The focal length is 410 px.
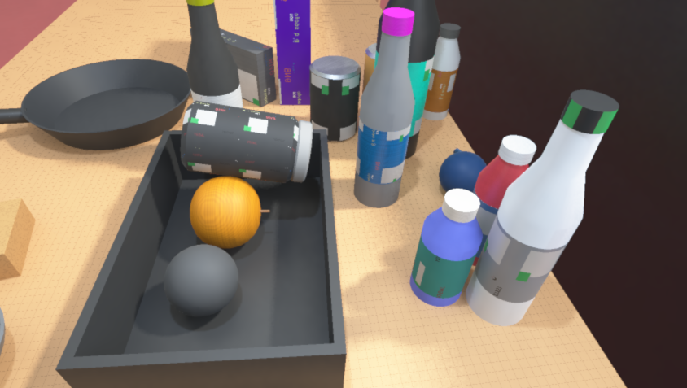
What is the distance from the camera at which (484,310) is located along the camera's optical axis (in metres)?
0.399

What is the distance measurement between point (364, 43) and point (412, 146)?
44.1 cm

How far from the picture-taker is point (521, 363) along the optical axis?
37.5cm

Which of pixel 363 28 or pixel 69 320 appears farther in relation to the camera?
pixel 363 28

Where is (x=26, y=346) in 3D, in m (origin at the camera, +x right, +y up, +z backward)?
(-0.286, -0.137, -0.367)

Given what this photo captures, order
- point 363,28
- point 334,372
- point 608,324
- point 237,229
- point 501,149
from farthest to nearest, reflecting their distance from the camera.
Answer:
point 363,28 > point 608,324 > point 237,229 > point 501,149 > point 334,372

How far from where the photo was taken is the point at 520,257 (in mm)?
340

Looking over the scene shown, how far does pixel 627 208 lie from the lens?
60.5cm

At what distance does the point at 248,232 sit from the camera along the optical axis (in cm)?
42.8

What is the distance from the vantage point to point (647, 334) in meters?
0.584

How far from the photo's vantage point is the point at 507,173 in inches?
15.07

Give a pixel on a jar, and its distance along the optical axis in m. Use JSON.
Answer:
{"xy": [245, 143], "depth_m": 0.413}

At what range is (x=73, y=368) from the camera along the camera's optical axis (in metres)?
0.280

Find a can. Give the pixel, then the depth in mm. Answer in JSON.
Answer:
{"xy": [334, 96], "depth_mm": 575}

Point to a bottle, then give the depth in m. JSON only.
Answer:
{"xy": [539, 214], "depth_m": 0.312}

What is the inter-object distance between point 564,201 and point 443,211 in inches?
3.79

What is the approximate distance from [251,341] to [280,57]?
0.449 meters

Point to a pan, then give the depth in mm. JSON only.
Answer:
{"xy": [106, 103], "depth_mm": 680}

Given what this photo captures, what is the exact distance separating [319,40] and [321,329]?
733mm

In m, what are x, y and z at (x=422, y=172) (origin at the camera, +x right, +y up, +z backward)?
(0.113, 0.031, -0.584)

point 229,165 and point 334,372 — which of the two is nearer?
point 334,372
